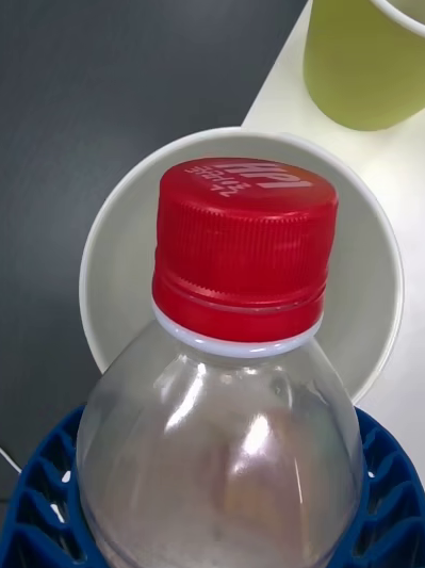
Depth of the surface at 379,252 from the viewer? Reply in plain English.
Relative to the camera, the surface at 379,252 sits at a depth of 10.9 inches.

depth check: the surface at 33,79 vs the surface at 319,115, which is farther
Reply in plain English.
When the surface at 33,79 and the surface at 319,115 are compared by camera distance, the farther is the surface at 33,79.

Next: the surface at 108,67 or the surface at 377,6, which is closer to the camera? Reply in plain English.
Of the surface at 377,6 and the surface at 108,67, the one nearer the lens is the surface at 377,6.

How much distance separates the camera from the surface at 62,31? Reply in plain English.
The camera sees the surface at 62,31 at a depth of 47.1 inches.

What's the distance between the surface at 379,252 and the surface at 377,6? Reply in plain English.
The distance separating the surface at 379,252 and the surface at 377,6 is roughly 6.4 inches.

